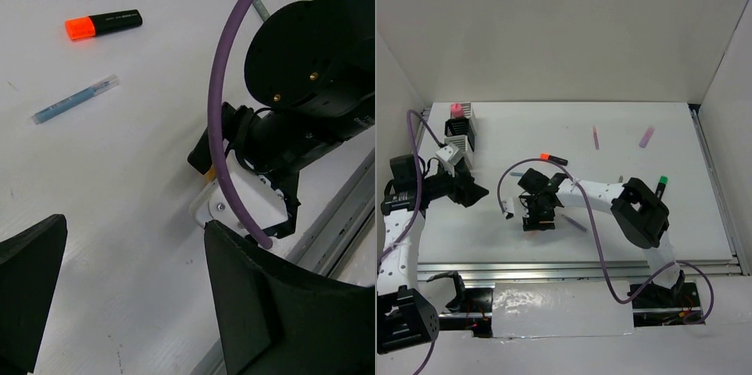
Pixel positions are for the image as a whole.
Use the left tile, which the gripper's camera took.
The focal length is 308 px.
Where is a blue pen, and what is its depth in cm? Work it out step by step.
Position in the image: (75, 98)
Edges: (33, 120), (117, 79)
Span in pixels = √((117 - 33)² + (120 - 79)²) = 93 px
True span ≈ 11.8 cm
Depth = focal length · true span / span in pixels = 308 · 11.8 / 93 = 39.1 cm
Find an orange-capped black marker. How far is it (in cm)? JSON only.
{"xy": [103, 23], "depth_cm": 40.0}
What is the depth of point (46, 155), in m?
0.352
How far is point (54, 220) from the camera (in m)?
0.138
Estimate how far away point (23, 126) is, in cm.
35.4
